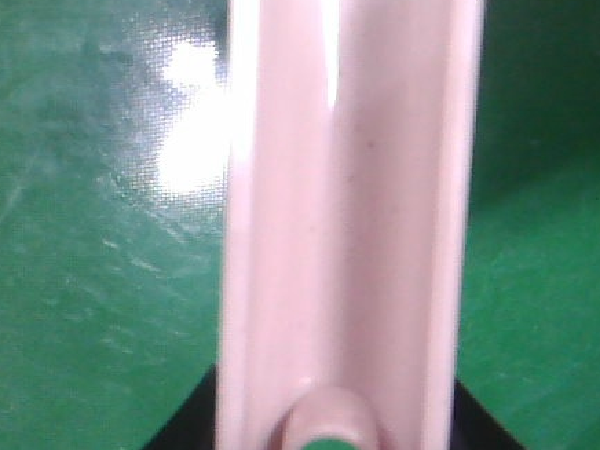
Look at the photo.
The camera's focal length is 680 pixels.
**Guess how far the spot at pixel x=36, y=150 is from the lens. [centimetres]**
~18.8 cm

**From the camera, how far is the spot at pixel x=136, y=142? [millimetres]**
~183 mm

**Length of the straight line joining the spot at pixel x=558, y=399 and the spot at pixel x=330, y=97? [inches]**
~5.7 in

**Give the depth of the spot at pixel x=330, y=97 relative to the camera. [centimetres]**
~10.0 cm

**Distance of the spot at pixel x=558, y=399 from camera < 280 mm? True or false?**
True

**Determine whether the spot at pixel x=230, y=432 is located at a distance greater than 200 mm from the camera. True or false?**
False

